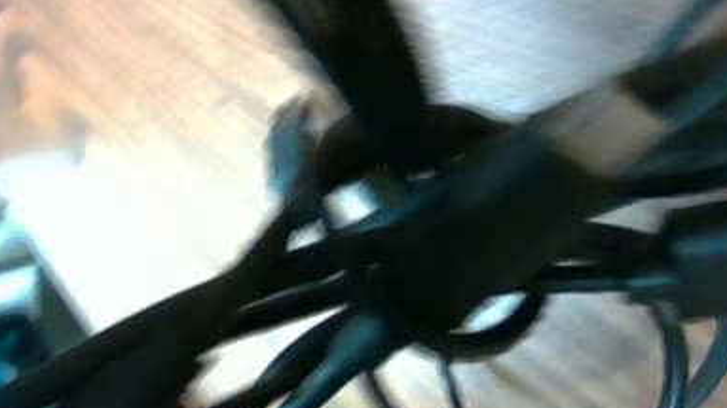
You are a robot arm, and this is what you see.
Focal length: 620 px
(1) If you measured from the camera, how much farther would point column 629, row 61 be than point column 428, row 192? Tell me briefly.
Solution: By about 1.8 inches.
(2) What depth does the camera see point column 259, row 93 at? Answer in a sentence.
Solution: That's 9.1 inches.
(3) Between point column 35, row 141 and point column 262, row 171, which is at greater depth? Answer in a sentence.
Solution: Point column 35, row 141 sits farther back.
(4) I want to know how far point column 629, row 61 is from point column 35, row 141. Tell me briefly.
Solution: Best guess: 18.4 inches.
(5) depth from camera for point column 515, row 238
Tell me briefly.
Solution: Around 3.3 inches.
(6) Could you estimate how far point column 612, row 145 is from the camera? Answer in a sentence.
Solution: The depth is 3.4 inches.
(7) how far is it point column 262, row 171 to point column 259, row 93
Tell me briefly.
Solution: ~1.2 inches
